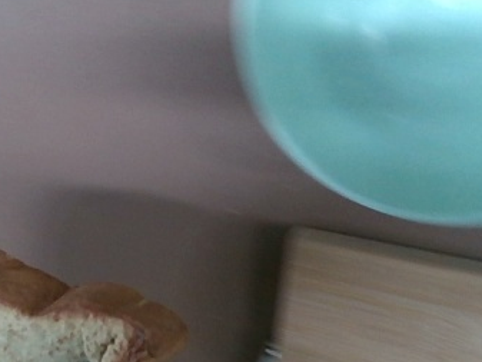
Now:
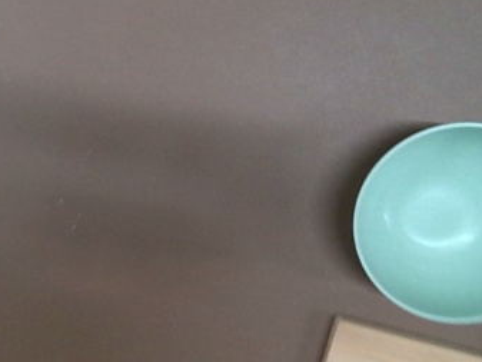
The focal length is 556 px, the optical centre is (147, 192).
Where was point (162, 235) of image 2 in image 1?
[36, 129]
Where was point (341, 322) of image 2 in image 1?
[300, 240]
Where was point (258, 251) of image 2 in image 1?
[162, 135]
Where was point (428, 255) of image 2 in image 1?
[436, 101]
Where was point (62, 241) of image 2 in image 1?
out of view
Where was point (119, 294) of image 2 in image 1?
[6, 218]
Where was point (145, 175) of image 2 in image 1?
out of view
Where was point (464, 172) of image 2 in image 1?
out of view
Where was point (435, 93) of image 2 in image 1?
out of view
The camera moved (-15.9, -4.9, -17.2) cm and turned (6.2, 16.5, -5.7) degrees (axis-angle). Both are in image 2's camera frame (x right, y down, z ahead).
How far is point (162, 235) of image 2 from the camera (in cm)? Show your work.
Match in image 1: (36, 129)
Lens distortion: small
Without the rotation = (36, 129) rotated by (-6.2, -16.5, 5.7) degrees = (-139, 166)
Disparity in x = -139 - 162 = -301 px
Pixels from centre = -139 - 147 = -286 px
Depth = (focal length · move right - pixels from centre · move ahead) / disparity = (556 · (-15.9) - (-286) · (-17.2)) / (-301) = (-8840.4 - 4919.2) / (-301) = -13759.6 / (-301) = 45.7 cm
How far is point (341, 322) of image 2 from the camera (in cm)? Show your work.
Match in image 1: (300, 240)
Lens distortion: small
Without the rotation = (300, 240) rotated by (-6.2, -16.5, 5.7) degrees = (129, 306)
Disparity in x = 129 - 341 = -212 px
Pixels from centre = 129 - 147 = -18 px
Depth = (focal length · move right - pixels from centre · move ahead) / disparity = (556 · (-15.9) - (-18) · (-17.2)) / (-212) = (-8840.4 - 309.6) / (-212) = -9150 / (-212) = 43.2 cm
